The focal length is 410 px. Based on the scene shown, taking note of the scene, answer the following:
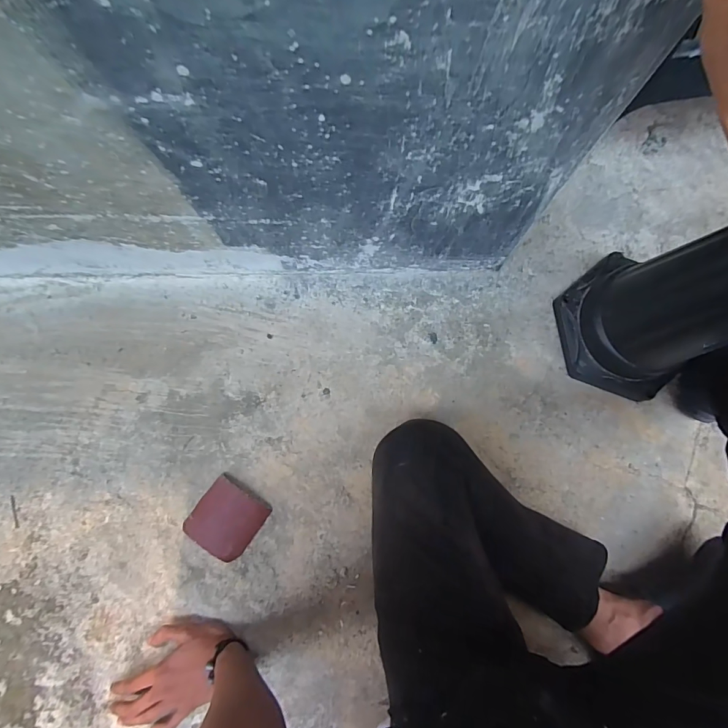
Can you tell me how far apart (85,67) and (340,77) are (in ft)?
0.578

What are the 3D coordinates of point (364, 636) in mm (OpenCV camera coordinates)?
(2, 415, 590)

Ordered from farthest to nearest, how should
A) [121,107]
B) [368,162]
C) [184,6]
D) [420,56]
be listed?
[368,162]
[121,107]
[420,56]
[184,6]

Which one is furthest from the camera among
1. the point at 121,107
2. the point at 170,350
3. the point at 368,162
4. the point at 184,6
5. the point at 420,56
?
the point at 170,350

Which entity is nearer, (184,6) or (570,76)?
(184,6)

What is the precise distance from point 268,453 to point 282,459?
0.081 feet

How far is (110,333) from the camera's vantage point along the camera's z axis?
2.232 ft

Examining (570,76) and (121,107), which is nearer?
(570,76)

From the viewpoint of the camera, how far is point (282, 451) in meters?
0.645

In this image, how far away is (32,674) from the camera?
0.577 m

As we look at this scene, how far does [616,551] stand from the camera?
0.612 meters

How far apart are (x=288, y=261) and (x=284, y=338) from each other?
0.120 meters

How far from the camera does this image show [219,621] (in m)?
0.595

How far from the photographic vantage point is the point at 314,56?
30.5 cm

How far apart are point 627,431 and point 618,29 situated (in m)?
0.574

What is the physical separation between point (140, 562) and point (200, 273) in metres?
0.454

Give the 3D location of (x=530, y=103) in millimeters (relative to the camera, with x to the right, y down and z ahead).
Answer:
(138, -211, 341)

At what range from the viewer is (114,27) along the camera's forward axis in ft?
0.941

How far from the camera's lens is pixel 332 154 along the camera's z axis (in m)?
0.405

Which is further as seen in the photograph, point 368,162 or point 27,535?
point 27,535

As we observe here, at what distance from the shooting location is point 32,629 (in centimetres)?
58.9

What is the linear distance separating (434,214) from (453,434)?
0.284 metres

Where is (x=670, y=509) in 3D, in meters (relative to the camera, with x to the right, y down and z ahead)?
(0.517, 0.246, 0.630)
